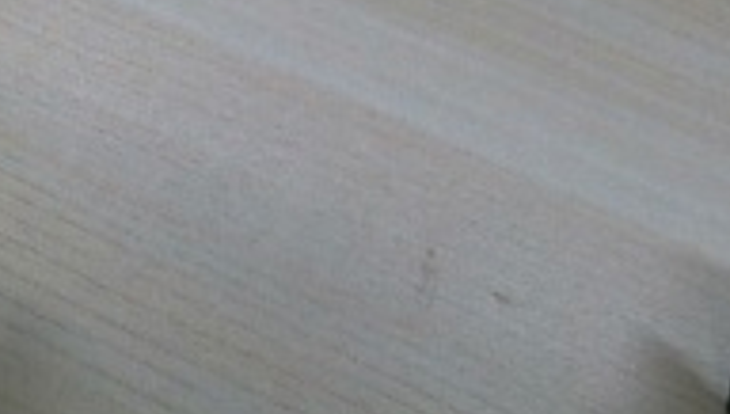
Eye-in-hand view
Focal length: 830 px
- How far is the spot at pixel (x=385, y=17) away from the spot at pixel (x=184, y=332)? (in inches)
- 2.3 inches
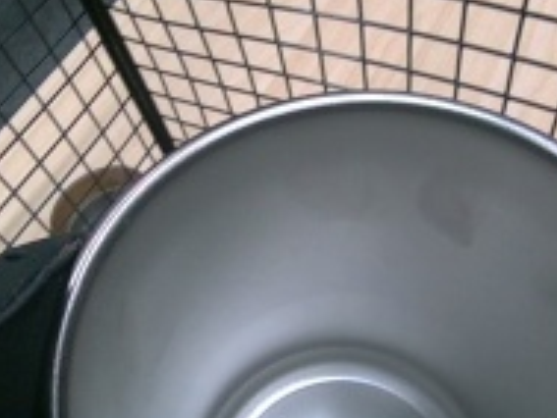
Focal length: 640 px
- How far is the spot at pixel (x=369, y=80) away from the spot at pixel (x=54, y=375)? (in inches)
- 10.4 inches
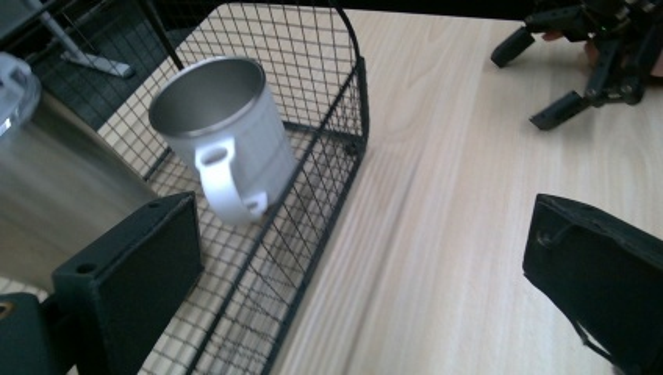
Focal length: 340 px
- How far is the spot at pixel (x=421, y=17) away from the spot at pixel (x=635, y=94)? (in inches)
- 10.7 inches
